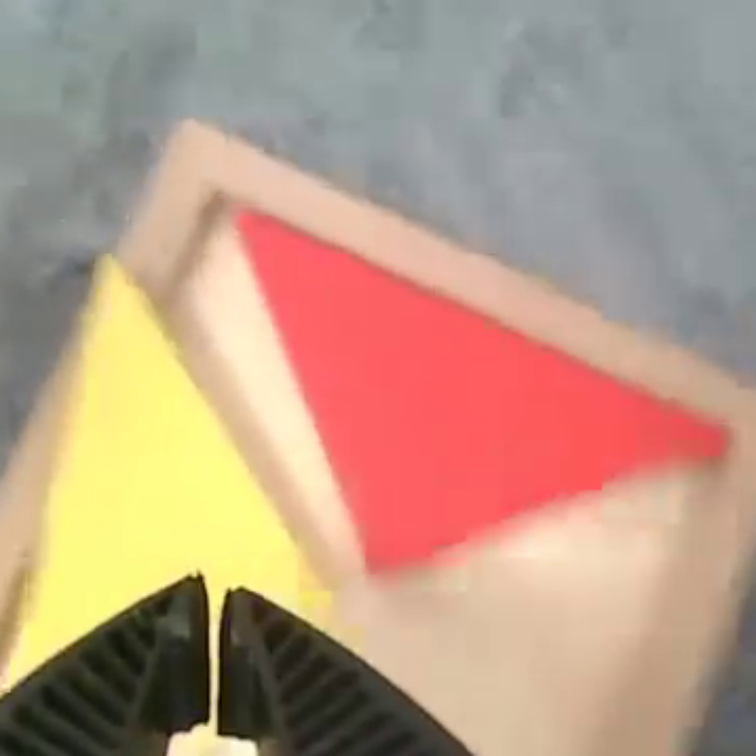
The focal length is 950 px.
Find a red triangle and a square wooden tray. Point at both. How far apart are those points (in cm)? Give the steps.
Red triangle: at (459, 425), depth ≈ 16.7 cm
Square wooden tray: at (590, 624), depth ≈ 16.9 cm
Difference across the image ≈ 4.2 cm
Depth difference = 16.9 − 16.7 = 0.2 cm
Distance = √(difference across the image² + depth difference²) = √(4.2² + 0.2²) = 4.2 cm
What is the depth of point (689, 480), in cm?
17.3
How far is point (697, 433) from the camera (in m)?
0.17
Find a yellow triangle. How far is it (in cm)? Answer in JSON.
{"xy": [159, 503], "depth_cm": 16.5}
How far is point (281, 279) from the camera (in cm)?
17.1
